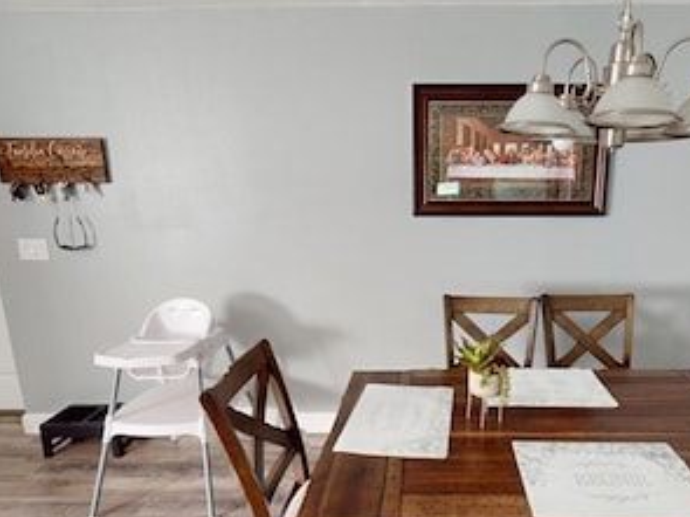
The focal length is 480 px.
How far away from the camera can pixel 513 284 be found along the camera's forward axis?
2.44 metres

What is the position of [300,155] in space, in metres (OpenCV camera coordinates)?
(-0.17, -0.50, 2.54)

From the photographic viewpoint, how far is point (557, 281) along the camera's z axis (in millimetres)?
2387

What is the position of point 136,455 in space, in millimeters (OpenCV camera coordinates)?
(-1037, 1050, 2695)

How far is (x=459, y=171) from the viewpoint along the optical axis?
238 centimetres

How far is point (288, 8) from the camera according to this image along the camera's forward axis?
7.99ft

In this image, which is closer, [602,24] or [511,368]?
[511,368]

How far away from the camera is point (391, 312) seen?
102 inches

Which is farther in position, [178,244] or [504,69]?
[178,244]

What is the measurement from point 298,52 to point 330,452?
1.93 m

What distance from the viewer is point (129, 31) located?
2.59 metres

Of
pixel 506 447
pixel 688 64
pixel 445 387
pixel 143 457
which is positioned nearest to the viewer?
pixel 506 447

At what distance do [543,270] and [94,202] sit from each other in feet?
7.76

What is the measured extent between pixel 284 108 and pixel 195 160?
1.73 ft

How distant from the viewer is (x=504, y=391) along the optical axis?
1299mm

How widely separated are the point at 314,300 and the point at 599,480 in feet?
6.01

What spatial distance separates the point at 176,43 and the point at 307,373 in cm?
178

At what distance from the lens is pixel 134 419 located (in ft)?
7.00

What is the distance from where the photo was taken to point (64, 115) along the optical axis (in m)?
2.72

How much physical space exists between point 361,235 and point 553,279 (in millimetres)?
1040

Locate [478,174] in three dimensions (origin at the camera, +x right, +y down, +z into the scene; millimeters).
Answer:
(705, -414, 2363)

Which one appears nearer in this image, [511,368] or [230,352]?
[511,368]

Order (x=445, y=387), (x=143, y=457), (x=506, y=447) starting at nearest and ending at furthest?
(x=506, y=447)
(x=445, y=387)
(x=143, y=457)
